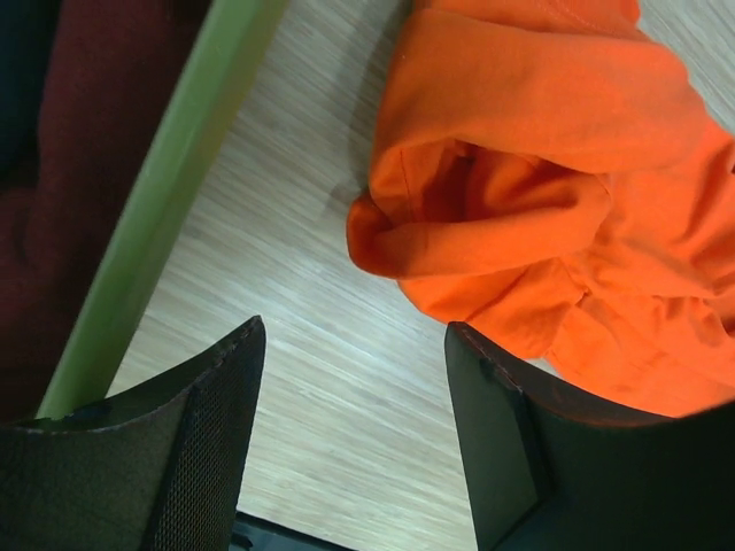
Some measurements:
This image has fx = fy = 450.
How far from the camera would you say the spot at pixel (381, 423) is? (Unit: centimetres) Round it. 29 centimetres
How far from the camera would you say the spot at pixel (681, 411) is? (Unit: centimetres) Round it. 34 centimetres
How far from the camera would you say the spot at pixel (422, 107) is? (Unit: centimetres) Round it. 19 centimetres
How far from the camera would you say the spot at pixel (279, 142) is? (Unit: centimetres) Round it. 23 centimetres
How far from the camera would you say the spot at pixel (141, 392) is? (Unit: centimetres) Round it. 9 centimetres
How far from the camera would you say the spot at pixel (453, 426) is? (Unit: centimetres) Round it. 31 centimetres
